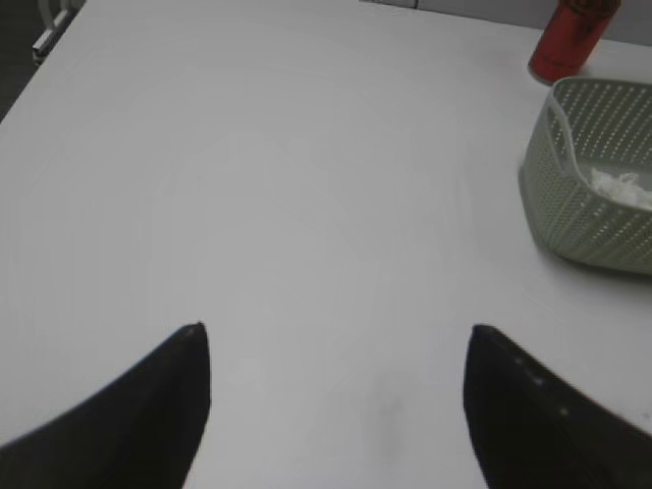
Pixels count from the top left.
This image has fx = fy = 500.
what's the real distance the point at x=622, y=97 to the point at x=211, y=90
=> About 0.391 m
what's the real distance the point at x=20, y=161 to the point at x=246, y=51
=> About 0.251 m
what's the real distance the point at x=99, y=55 to the point at x=56, y=375
=> About 0.353 m
Give me the range from the camera to the point at x=99, y=55.
=> About 0.538 m
